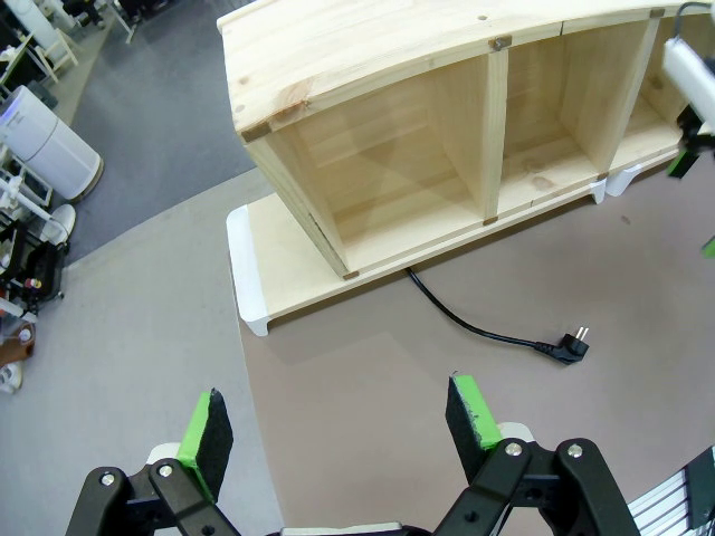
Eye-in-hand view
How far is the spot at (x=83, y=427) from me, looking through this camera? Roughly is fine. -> About 159 cm.
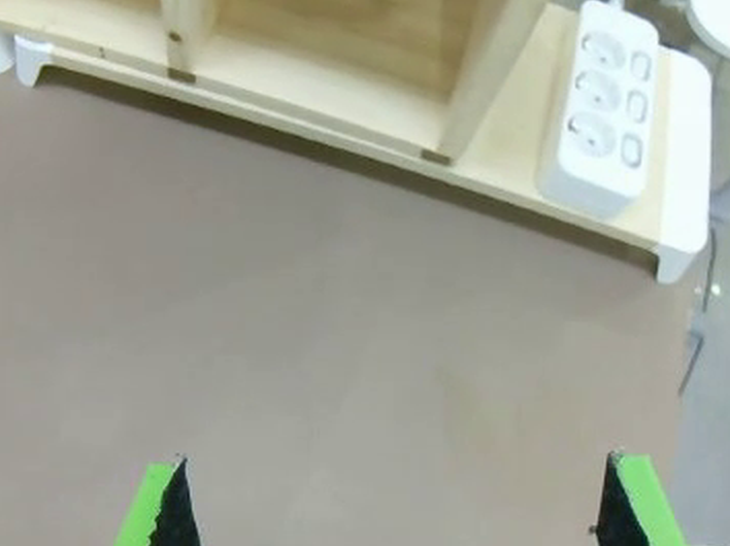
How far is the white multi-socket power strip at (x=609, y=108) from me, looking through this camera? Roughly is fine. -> About 52 cm.
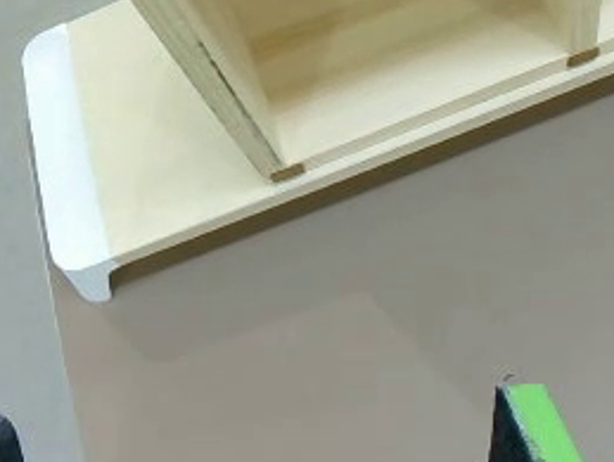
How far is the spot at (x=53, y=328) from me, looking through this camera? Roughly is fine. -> About 156 cm.
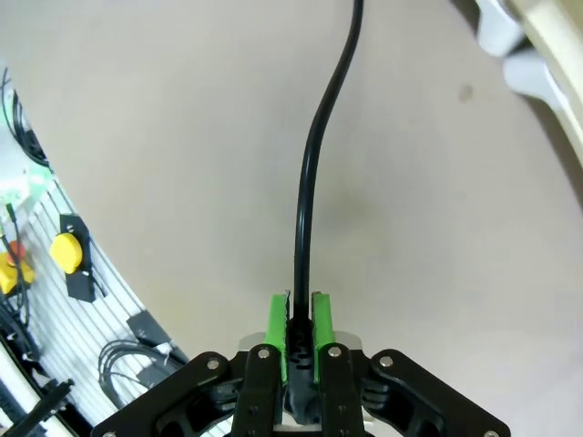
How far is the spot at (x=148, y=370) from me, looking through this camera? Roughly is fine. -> About 49 cm.
